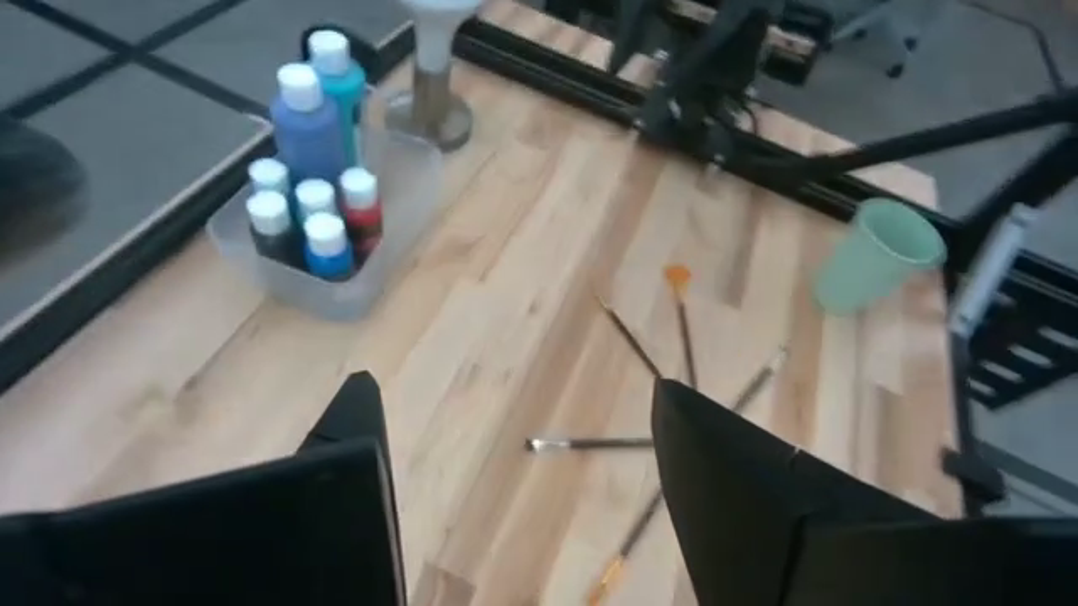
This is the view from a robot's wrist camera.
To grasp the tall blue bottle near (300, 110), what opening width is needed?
About 5 centimetres
